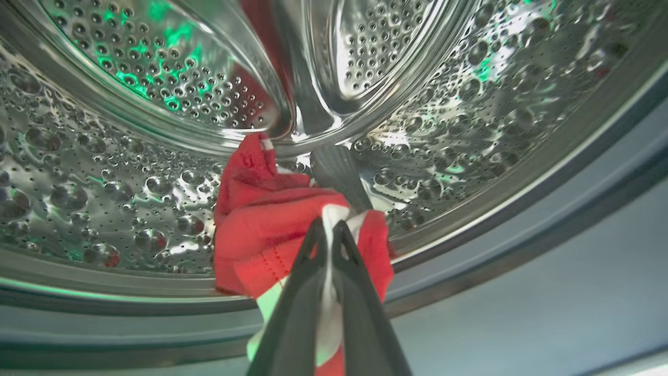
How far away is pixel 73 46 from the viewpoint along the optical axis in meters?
0.232

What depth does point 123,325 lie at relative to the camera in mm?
114

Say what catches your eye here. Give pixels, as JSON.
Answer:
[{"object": "red garment", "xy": [261, 230]}, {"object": "drum", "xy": [130, 173]}]

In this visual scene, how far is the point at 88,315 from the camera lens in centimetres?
11.0
